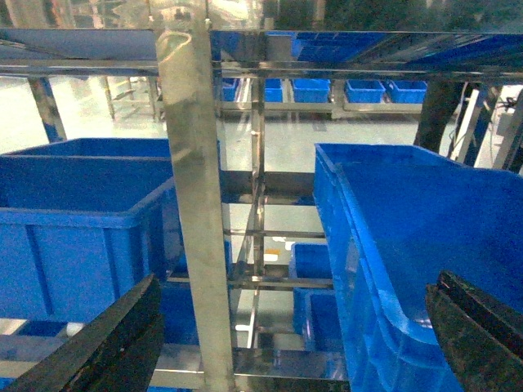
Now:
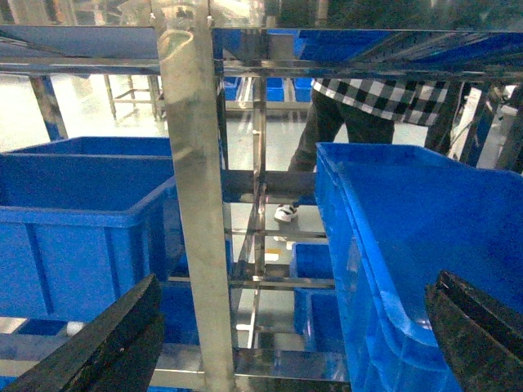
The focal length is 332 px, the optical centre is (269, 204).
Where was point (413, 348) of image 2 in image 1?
[410, 346]
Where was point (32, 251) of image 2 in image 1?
[31, 253]
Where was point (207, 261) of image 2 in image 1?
[206, 261]
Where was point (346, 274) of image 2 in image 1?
[344, 274]
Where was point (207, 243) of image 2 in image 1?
[206, 243]
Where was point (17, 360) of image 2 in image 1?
[17, 361]
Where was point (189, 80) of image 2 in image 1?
[187, 81]
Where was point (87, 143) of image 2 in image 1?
[85, 144]
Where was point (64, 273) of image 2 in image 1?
[64, 274]
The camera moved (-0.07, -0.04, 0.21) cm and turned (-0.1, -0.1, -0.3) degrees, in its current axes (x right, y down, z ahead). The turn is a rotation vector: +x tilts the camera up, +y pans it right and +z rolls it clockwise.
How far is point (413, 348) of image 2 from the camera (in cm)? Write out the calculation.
Same point in image 1: (410, 346)
Lens distortion: small
Corrected for the turn = (410, 346) rotated by (0.1, 0.1, 0.3) degrees = (410, 346)
Disparity in x = 410 - 413 = -3 px, too small to triangulate
Estimated depth: about 23.9 cm
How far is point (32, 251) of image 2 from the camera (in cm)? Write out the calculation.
Same point in image 1: (31, 253)
Lens distortion: small
Corrected for the turn = (31, 253) rotated by (0.1, 0.1, 0.3) degrees = (32, 251)
Disparity in x = 32 - 32 = 0 px, too small to triangulate
Estimated depth: about 41.6 cm
